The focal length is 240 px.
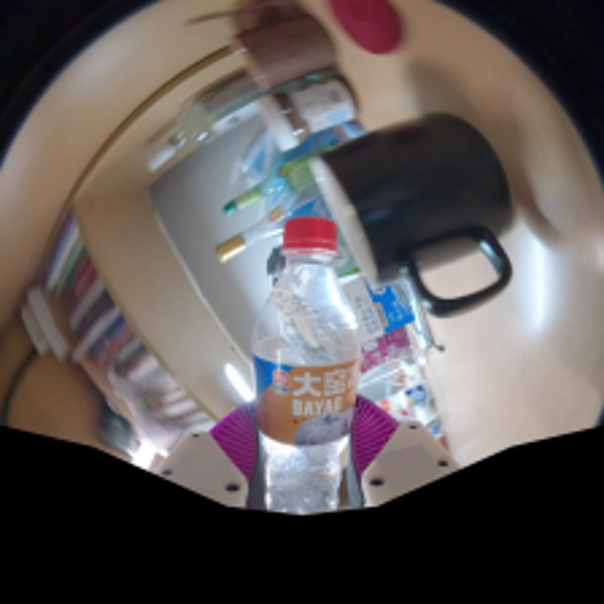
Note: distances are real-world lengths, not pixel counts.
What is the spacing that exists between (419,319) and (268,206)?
0.334 meters

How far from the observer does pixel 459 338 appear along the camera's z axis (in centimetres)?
24.8

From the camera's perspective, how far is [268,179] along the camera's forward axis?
0.361 metres

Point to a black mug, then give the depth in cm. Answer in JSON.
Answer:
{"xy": [419, 195], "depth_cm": 8.8}

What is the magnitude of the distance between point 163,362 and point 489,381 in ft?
1.649

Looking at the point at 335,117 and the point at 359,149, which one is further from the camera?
the point at 335,117

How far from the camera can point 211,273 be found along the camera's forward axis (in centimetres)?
69.1

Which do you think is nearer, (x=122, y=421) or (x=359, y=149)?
(x=359, y=149)

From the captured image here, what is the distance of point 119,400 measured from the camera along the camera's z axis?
482 millimetres

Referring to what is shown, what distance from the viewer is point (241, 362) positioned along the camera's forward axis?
647 mm

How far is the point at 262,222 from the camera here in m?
0.355

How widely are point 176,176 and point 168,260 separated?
0.900ft

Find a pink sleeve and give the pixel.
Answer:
(365, 22)

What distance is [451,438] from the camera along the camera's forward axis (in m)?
0.375

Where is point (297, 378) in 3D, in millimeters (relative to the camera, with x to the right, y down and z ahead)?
(-2, 31, 90)

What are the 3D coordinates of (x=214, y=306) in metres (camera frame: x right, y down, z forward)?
(-0.292, 0.018, 0.736)

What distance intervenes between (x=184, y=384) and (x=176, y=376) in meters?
0.024

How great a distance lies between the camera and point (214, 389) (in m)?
0.476

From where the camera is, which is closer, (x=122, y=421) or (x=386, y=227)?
(x=386, y=227)

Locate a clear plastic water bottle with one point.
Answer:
[311,365]
